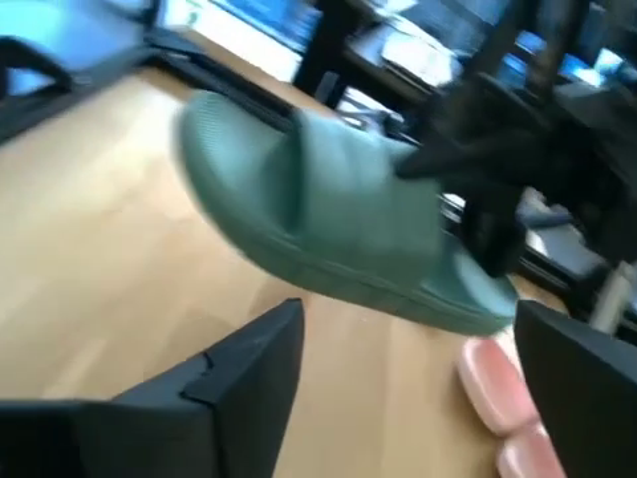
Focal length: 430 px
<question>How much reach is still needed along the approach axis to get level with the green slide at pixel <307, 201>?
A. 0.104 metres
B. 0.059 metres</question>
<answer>A</answer>
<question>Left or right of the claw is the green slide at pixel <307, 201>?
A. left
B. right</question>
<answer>A</answer>
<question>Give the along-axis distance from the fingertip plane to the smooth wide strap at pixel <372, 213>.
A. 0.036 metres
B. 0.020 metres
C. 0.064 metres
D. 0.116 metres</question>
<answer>D</answer>
